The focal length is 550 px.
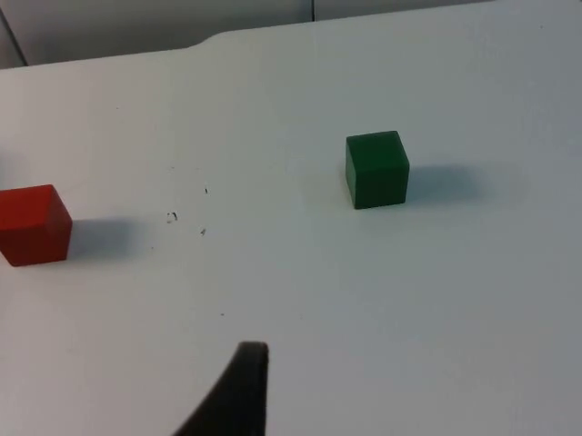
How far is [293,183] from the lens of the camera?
1.814 feet

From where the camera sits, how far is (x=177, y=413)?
406mm

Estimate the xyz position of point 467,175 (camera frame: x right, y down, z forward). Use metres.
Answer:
(0.173, -0.057, 0.542)

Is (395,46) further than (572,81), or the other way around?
(395,46)

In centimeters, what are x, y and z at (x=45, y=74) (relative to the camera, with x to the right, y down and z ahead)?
(-30.9, -20.2, 71.0)

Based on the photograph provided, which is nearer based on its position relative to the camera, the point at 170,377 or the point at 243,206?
the point at 170,377

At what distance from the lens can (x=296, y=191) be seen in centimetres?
54.5

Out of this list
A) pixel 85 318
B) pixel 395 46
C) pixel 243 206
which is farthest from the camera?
pixel 395 46

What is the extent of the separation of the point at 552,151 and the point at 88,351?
1.540 ft

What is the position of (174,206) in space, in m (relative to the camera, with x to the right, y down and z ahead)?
(-0.114, -0.027, 0.543)

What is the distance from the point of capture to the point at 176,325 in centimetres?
45.4

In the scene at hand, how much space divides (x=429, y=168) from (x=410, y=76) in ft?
0.516

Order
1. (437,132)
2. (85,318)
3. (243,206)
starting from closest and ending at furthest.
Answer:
(85,318), (243,206), (437,132)

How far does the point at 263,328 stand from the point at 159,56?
17.15 inches

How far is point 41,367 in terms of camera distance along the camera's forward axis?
1.439ft

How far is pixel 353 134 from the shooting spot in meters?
0.594

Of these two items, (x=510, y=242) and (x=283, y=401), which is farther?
(x=510, y=242)

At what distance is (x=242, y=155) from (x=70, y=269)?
204 mm

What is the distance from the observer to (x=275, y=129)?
609 millimetres

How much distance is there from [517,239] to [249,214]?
242 mm

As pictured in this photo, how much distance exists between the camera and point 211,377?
42.2 centimetres

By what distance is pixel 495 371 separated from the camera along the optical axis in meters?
0.409

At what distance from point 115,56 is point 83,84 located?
0.212 ft
